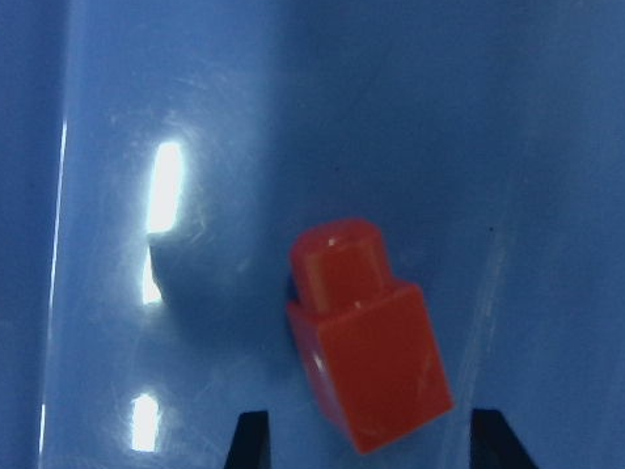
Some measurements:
Query: Check whether the distance from the camera to the surface at [395, 176] is below 33 centimeters. Answer yes or no.
Result: yes
Query: Can you measure the surface at [395, 176] to the surface at [537, 461]? Tell me briefly.
Result: ~11.6 centimeters
Query: Any idea how far the surface at [324, 208] is from the surface at [207, 207]? Tell me briefly.
Result: ~3.6 centimeters
Query: Next, the distance between the surface at [77, 275] and the surface at [205, 117]. Tell me briefly.
Result: About 6.1 centimeters, straight-line.
Query: What depth does the camera see the surface at [205, 117] at? Tell me briefly.
Result: Close to 18.0 centimeters.
Query: What's the camera's distance to the surface at [537, 461]? Answer in a sentence.
Result: I'd estimate 21.5 centimeters.
